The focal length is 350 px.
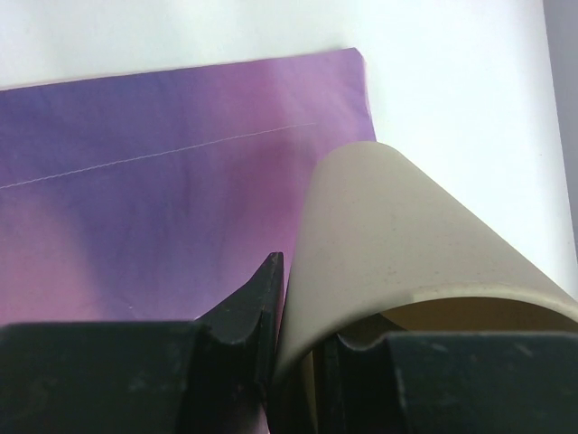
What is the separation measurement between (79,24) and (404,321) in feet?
0.685

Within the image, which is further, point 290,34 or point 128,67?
point 290,34

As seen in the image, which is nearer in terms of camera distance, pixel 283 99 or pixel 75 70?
pixel 75 70

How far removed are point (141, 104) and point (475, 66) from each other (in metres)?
0.291

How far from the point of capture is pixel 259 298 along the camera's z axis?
96 mm

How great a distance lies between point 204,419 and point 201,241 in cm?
17.0

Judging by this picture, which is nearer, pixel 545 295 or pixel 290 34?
pixel 545 295

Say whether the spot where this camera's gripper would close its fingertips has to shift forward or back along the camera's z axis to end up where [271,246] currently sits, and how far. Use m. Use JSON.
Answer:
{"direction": "forward", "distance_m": 0.076}

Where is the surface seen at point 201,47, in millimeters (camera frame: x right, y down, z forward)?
(-54, -99, 204)

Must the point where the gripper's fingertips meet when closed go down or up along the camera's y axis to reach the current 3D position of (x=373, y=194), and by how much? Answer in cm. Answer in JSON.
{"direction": "up", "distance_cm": 2.8}

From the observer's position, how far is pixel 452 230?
0.346ft

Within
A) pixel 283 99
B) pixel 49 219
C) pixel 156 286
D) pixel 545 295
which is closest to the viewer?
pixel 545 295

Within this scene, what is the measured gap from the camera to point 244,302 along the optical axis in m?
0.093

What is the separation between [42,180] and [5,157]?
1.7 centimetres

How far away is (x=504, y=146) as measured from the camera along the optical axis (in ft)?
1.126

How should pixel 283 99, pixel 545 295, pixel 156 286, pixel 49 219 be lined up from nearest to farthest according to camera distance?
1. pixel 545 295
2. pixel 49 219
3. pixel 156 286
4. pixel 283 99

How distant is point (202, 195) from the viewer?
204 mm

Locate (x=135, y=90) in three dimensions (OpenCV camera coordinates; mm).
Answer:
(-84, -67, 186)

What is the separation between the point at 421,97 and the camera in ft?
0.945

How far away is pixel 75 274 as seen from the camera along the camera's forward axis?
17.6 cm

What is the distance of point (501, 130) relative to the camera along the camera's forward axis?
34.1 centimetres

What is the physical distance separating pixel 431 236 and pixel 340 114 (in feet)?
0.553

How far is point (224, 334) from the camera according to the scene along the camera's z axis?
2.80 inches

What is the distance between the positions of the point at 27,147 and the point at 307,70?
0.545ft

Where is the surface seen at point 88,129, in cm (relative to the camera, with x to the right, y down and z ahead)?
(-10.4, -4.4, 17.7)

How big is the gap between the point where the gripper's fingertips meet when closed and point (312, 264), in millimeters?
39

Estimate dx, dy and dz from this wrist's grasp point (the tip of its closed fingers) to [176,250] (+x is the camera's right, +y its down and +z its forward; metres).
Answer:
(-0.067, 0.000, 0.049)
